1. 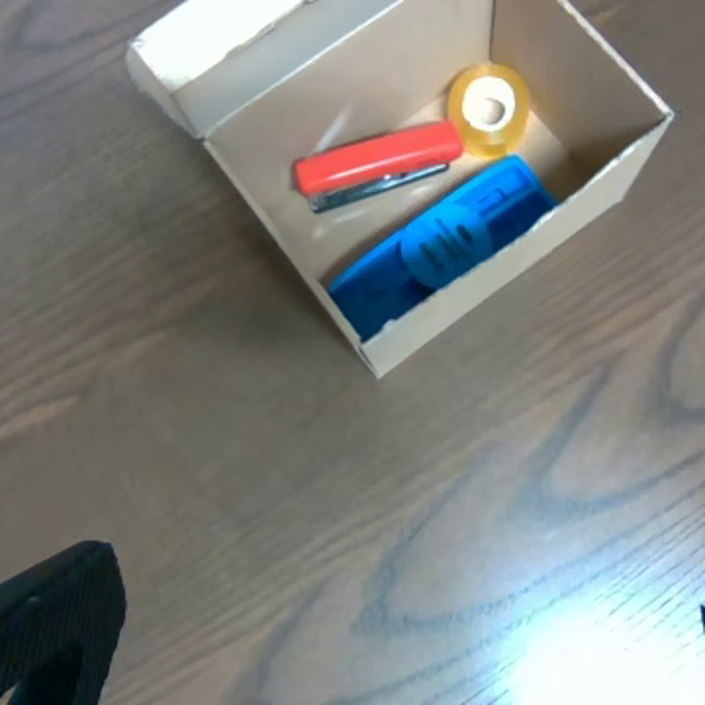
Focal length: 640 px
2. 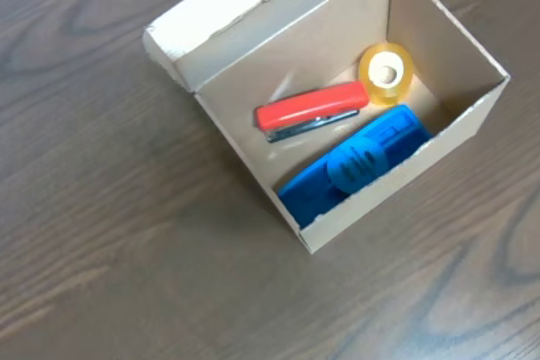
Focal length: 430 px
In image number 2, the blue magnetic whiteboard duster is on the right.
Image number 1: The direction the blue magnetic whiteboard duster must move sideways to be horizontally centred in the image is left.
